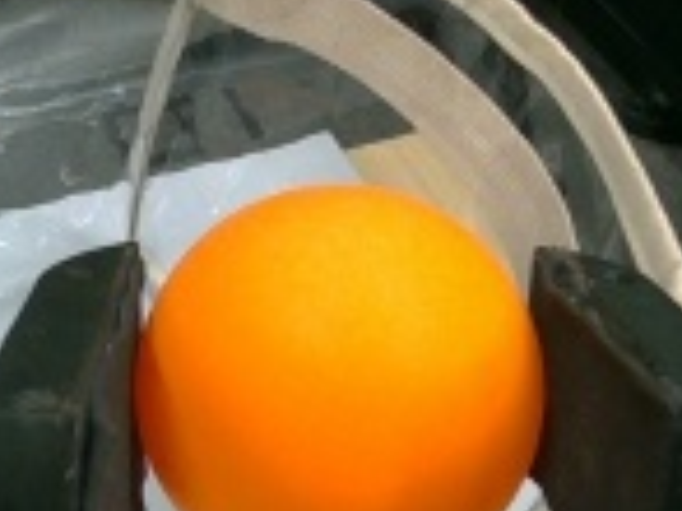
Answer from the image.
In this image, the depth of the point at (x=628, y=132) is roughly 63.1 inches.
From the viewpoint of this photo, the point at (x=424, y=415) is 3.3 inches away.
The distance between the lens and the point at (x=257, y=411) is 3.3 inches.
